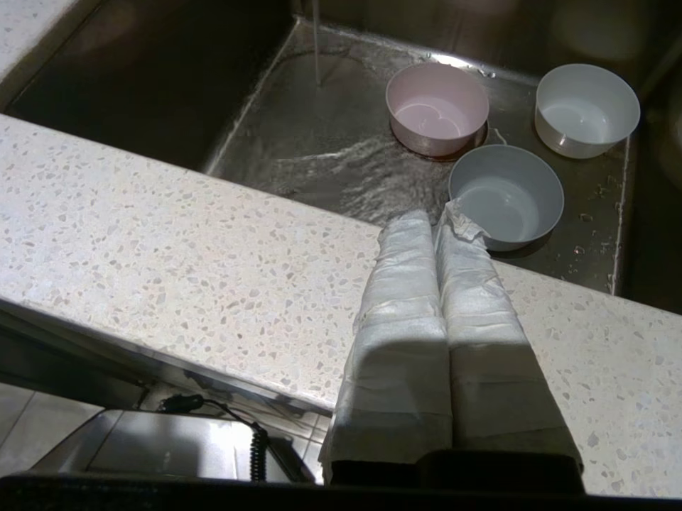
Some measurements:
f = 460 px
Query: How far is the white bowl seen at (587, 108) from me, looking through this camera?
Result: 523 millimetres
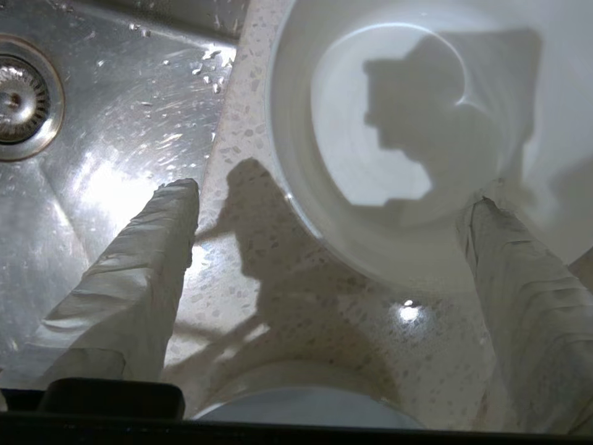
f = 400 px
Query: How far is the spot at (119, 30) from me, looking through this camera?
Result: 367 millimetres
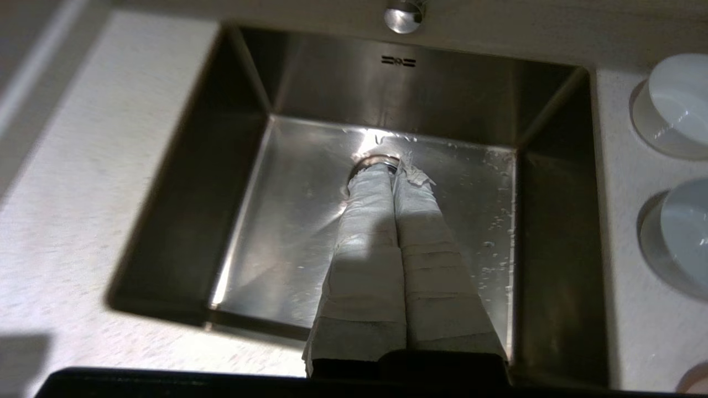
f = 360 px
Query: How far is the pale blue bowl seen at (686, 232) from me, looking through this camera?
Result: 354 millimetres
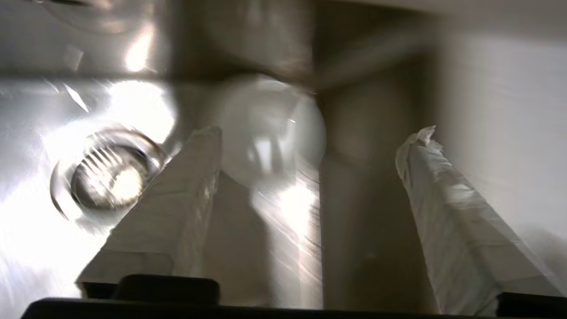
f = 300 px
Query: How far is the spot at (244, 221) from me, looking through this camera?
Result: 390 millimetres
